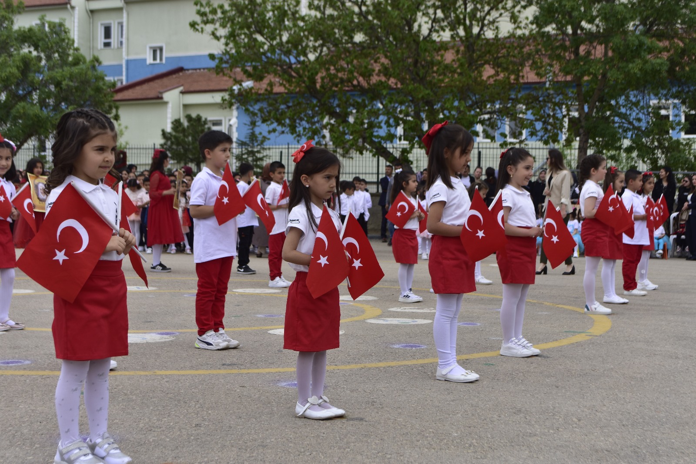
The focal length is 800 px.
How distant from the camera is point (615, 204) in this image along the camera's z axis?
928cm

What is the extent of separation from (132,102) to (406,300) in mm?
38116

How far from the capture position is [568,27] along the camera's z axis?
73.0ft

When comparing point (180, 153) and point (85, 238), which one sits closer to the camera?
point (85, 238)

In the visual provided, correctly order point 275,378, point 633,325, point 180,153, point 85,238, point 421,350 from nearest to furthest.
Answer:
point 85,238 < point 275,378 < point 421,350 < point 633,325 < point 180,153

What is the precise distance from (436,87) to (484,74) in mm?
8856

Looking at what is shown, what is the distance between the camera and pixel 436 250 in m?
5.91

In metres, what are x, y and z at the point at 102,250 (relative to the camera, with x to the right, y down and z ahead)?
(-1.14, 0.09, 3.74)

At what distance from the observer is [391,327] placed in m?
7.87

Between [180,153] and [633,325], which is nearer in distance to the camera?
[633,325]

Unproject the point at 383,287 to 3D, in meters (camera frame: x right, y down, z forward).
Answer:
(0.53, 0.81, 11.89)

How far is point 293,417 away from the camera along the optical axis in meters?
4.55

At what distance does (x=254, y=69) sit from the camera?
2272 cm

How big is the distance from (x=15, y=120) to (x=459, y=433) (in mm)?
31739

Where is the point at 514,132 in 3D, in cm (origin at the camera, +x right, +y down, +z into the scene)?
(480, -286, 2319)

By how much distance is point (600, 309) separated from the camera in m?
8.98

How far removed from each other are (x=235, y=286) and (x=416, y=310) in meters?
3.34

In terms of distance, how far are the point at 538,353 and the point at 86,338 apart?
153 inches

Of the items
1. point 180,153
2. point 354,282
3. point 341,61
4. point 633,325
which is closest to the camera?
point 354,282

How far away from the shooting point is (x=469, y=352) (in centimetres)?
661

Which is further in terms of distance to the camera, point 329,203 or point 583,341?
point 583,341

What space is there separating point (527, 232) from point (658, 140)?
17467 millimetres

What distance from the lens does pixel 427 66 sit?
2167cm
